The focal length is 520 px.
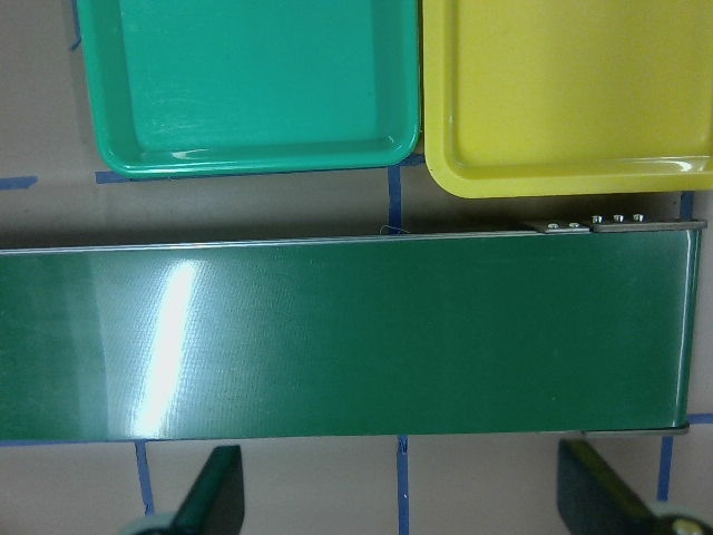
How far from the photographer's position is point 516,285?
0.371 meters

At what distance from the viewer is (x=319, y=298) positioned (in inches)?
14.88

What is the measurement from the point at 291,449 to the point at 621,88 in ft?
1.358

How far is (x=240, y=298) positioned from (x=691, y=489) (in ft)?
1.453

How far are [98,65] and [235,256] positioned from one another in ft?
0.607

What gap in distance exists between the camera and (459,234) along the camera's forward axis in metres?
0.366

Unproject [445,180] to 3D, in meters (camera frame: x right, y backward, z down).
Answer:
(0.065, -0.394, -0.067)

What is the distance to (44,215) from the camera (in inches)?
17.47

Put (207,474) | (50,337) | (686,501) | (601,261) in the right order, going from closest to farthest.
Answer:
1. (207,474)
2. (601,261)
3. (50,337)
4. (686,501)

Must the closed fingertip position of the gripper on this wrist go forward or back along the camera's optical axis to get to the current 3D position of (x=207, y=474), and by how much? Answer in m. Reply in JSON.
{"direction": "back", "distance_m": 0.033}

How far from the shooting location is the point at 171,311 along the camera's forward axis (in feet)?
1.260

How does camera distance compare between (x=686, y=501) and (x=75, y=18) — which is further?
(x=686, y=501)

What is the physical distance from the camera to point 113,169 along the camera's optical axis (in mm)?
409

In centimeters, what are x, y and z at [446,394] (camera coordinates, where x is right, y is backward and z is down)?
(6.5, -38.9, 9.5)

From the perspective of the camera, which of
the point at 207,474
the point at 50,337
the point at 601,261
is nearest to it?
the point at 207,474

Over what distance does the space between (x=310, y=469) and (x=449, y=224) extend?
0.849 feet

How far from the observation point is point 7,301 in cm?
38.3

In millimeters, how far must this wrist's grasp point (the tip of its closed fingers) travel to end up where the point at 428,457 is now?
339

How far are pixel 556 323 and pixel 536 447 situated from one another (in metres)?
0.155

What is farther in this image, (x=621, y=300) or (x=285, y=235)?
(x=285, y=235)

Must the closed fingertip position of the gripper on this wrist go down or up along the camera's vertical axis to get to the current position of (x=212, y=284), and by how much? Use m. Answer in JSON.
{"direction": "up", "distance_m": 0.045}

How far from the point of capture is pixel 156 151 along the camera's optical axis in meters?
0.425

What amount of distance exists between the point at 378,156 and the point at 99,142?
0.714 ft

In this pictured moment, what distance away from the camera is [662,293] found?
14.53 inches

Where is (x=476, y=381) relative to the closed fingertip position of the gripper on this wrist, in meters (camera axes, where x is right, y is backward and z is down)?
(0.076, -0.226, 0.027)

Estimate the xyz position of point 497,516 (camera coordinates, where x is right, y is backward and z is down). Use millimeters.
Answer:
(130, -485, 233)

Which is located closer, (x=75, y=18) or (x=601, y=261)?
(x=601, y=261)
